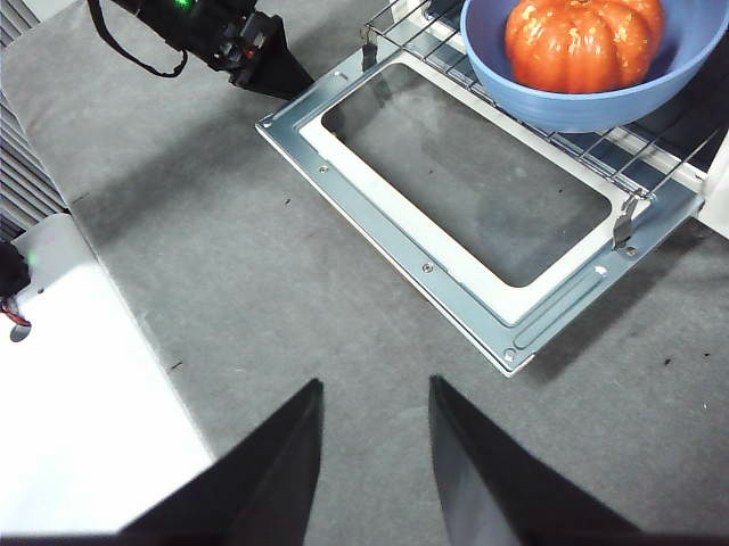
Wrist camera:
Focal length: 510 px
The camera sees the spot at 481,232 at a depth of 382 millimetres.
As for the spot at 55,377 and the spot at 527,51, the farther away is the spot at 55,377.
Looking through the camera, the spot at 662,496 is about 279 millimetres away.
